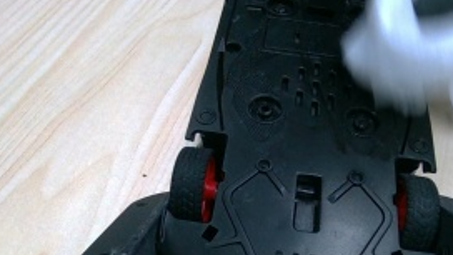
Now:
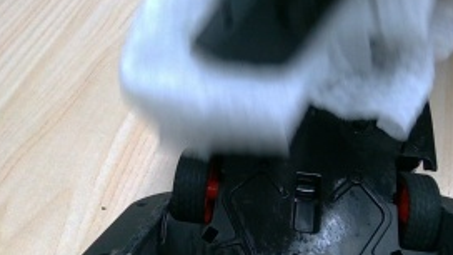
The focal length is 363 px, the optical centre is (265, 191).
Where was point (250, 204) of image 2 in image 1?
moved
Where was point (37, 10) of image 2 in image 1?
out of view
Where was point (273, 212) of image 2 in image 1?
moved
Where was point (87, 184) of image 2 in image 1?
[128, 151]
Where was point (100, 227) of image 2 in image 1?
[141, 193]
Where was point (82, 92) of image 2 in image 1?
[124, 65]
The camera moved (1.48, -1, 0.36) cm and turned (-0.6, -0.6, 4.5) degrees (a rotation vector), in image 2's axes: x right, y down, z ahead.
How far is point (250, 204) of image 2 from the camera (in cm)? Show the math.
Match in image 1: it moved, so can't triangulate
Estimated depth ≈ 7.9 cm
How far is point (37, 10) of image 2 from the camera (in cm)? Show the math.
Match in image 1: out of view, so can't triangulate
Estimated depth ≈ 19.3 cm
